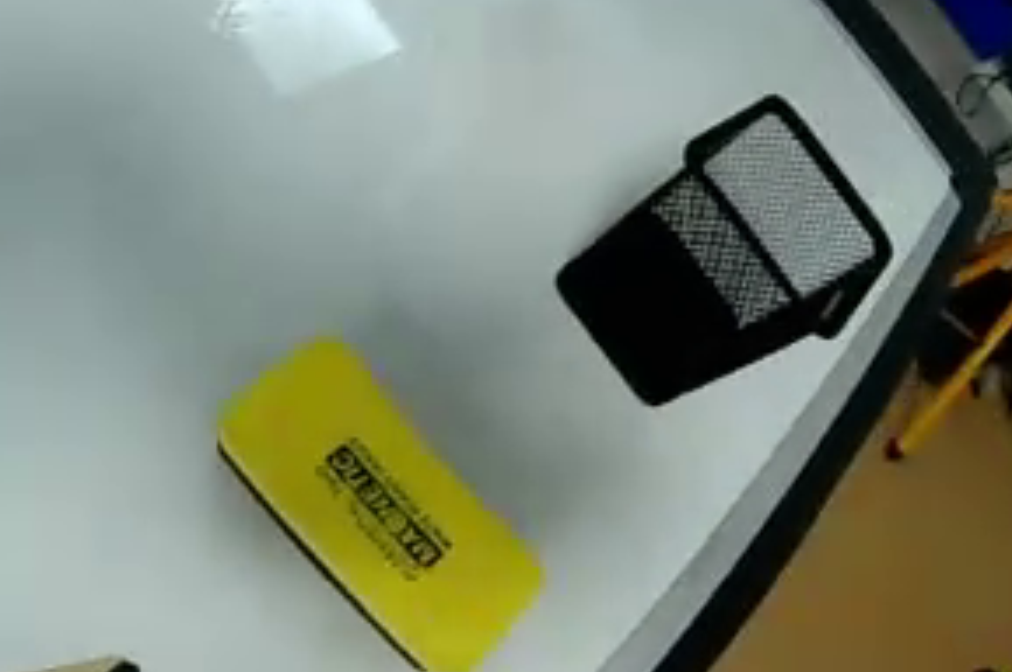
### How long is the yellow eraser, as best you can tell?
10.7 cm end to end.

